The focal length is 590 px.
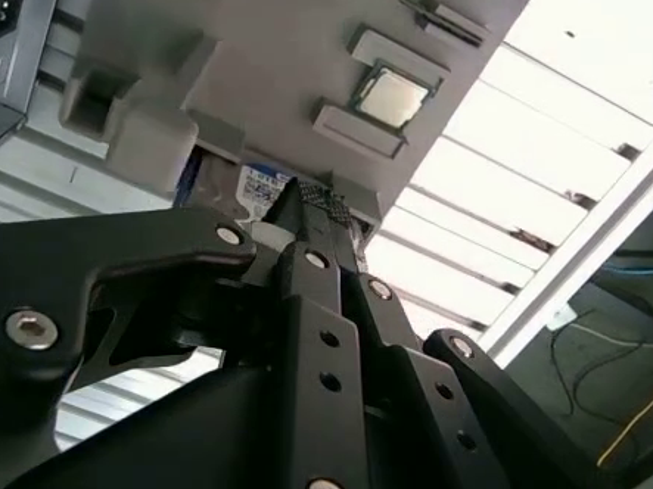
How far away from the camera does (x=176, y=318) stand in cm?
10.5

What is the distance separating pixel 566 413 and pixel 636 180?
57.54 inches

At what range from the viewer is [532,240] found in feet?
1.395

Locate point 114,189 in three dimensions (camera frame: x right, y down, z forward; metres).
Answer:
(-0.145, -0.038, 0.387)

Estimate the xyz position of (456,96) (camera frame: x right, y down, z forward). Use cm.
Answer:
(7.6, -8.8, 35.6)

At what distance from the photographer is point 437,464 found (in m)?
0.080

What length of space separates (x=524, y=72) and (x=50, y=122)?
29.4 centimetres

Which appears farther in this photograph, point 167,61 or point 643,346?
point 643,346

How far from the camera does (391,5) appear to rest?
1.068 feet

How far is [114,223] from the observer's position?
0.097m

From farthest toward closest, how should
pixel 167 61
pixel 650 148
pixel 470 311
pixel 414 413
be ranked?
pixel 470 311 > pixel 650 148 > pixel 167 61 > pixel 414 413

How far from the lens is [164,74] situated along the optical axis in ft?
1.118

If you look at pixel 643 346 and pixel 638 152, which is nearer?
pixel 638 152

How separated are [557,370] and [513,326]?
1268 mm

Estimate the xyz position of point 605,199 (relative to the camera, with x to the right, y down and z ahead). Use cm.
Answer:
(18.4, -3.0, 40.6)

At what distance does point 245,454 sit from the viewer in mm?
73

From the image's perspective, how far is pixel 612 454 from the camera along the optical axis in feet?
5.847

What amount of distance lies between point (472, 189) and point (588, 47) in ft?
0.347

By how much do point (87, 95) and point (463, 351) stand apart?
0.930 ft

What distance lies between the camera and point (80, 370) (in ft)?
0.290

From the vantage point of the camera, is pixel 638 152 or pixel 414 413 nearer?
pixel 414 413

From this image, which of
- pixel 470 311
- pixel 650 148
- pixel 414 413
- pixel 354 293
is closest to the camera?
pixel 414 413

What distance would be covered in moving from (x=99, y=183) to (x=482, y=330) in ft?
0.998
